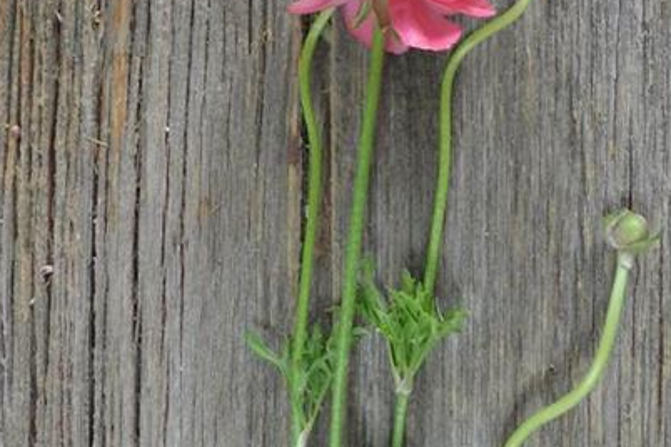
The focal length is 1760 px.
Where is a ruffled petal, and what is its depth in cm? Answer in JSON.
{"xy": [421, 24], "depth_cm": 55.9}
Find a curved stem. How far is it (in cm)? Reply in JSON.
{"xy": [304, 264], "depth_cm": 58.2}
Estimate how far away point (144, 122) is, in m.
0.60
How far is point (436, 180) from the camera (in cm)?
60.7
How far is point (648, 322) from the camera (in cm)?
61.4
